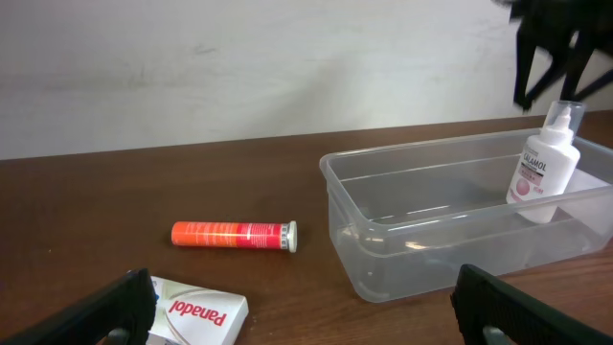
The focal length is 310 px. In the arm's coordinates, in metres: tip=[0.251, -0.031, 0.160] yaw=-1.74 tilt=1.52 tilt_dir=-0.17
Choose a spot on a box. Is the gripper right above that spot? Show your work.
Box: at (398, 231)
Spot straight below the gripper: below the image
Error right in the image ≈ 0.072 m
Error up in the image ≈ 0.122 m
Image right, in the arm's axes = (cos(yaw), sin(yaw)) = (cos(-1.74), sin(-1.74)) = (-0.168, -0.986)
Image up, in the arm's axes = (-sin(yaw), cos(yaw)) = (0.986, -0.168)
Move = error right × image right + error up × image up = 0.072 × (-0.168, -0.986) + 0.122 × (0.986, -0.168) = (0.108, -0.091) m
Target = tip + move = (0.251, -0.031) + (0.108, -0.091) = (0.359, -0.122) m
Length of the move = √(0.108² + (-0.091)²) = 0.141 m
Lined up (within 0.02 m)? 0.141 ≥ 0.02, so no
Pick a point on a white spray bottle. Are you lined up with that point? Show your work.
White spray bottle: at (550, 154)
Spot straight below the gripper: below the image
Error right in the image ≈ 0.264 m
Error up in the image ≈ 0.237 m
Image right, in the arm's axes = (cos(yaw), sin(yaw)) = (cos(-1.74), sin(-1.74)) = (-0.168, -0.986)
Image up, in the arm's axes = (-sin(yaw), cos(yaw)) = (0.986, -0.168)
Move = error right × image right + error up × image up = 0.264 × (-0.168, -0.986) + 0.237 × (0.986, -0.168) = (0.189, -0.300) m
Target = tip + move = (0.251, -0.031) + (0.189, -0.300) = (0.440, -0.331) m
Length of the move = √(0.189² + (-0.300)²) = 0.355 m
Lined up (within 0.02 m)? 0.355 ≥ 0.02, so no
